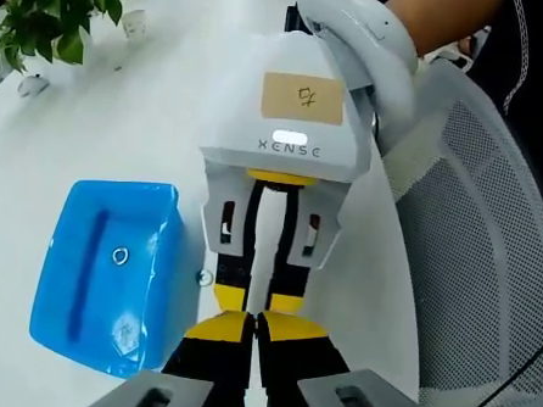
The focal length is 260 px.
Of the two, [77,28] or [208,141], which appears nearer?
[208,141]

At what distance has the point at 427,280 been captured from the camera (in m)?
0.269

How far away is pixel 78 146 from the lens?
302 mm

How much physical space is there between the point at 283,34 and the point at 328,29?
0.055 ft

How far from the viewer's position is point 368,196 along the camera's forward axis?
11.45 inches

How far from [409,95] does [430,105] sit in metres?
0.274

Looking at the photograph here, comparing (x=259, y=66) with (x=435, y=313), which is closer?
(x=259, y=66)

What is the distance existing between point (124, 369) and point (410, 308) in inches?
10.31

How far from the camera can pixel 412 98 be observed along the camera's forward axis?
0.253ft

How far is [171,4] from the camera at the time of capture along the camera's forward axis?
74.3cm

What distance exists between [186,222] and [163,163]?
9.0 cm

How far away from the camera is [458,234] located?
246 mm

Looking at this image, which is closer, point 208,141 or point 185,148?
point 208,141

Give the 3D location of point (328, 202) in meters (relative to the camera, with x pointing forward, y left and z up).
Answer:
(0.148, -0.033, 0.000)

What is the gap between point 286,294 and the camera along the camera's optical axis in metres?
0.160

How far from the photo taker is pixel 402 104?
0.078 m

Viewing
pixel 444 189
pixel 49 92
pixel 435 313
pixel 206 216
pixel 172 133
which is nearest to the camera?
pixel 206 216

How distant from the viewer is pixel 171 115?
1.130 ft

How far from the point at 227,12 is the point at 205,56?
14.07 inches

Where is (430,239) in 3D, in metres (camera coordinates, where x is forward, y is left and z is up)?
(0.285, -0.206, -0.048)

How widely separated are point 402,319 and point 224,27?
71.8cm

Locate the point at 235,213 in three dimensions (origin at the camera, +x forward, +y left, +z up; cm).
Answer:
(15.1, 2.1, -0.6)

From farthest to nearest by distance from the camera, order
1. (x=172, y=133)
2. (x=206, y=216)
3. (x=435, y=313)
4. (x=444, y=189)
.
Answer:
(x=172, y=133) > (x=444, y=189) > (x=435, y=313) > (x=206, y=216)
